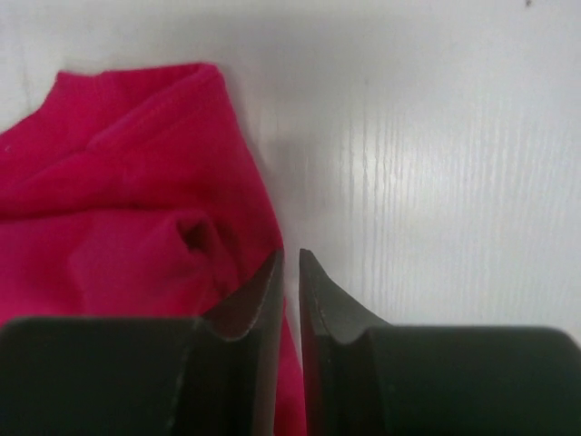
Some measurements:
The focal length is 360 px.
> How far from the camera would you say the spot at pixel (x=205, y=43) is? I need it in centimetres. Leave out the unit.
15.7
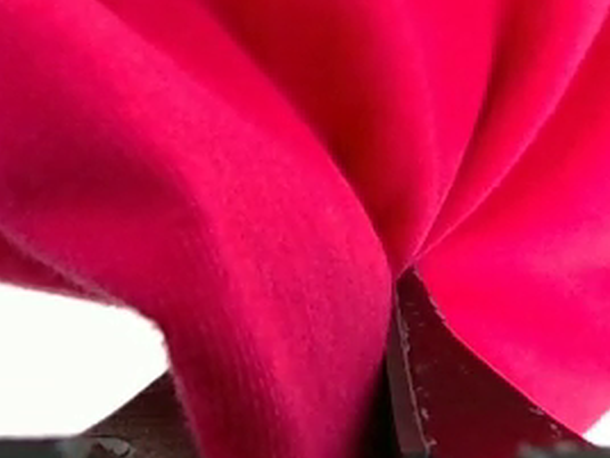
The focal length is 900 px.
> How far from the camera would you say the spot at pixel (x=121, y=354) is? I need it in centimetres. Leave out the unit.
32.9
